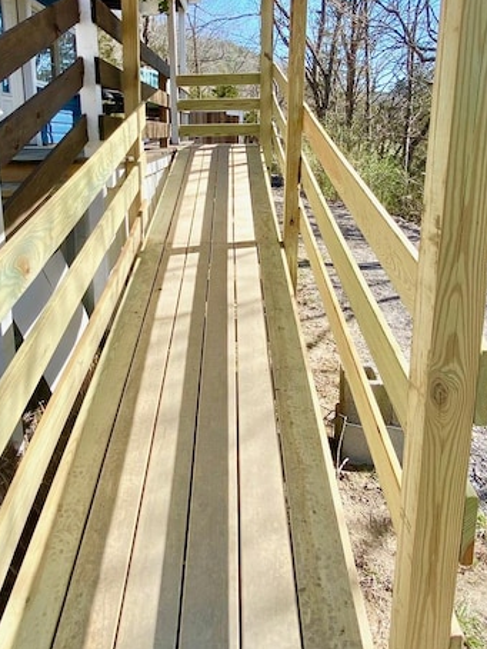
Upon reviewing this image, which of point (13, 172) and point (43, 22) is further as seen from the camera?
point (13, 172)

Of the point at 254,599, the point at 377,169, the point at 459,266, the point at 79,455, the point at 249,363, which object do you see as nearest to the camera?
the point at 459,266

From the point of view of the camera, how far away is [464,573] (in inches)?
91.3

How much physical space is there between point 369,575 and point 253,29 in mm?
16535

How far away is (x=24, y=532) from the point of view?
239 centimetres

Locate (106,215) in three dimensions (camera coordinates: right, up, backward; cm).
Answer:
(-69, 56, -281)

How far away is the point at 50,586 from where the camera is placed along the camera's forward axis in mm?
1740

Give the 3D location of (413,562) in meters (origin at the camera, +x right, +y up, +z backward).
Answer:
(0.37, -0.51, -1.37)

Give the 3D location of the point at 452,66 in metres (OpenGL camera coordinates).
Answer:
(0.39, 0.49, -1.03)

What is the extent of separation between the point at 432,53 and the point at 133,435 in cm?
988

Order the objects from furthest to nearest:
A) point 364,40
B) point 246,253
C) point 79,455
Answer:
1. point 364,40
2. point 246,253
3. point 79,455

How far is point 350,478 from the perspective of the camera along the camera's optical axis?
2819 millimetres

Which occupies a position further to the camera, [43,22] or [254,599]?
[43,22]

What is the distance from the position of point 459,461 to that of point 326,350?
2.72 m

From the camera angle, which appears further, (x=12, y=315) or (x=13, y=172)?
(x=13, y=172)

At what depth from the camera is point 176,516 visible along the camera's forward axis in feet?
6.49

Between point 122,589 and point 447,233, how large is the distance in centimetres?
133

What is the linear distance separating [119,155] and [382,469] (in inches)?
81.1

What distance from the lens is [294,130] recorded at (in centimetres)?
373

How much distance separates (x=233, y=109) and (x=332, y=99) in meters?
5.35

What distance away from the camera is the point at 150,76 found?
9596 millimetres

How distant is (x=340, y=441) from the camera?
2909mm

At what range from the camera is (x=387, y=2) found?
10803 mm
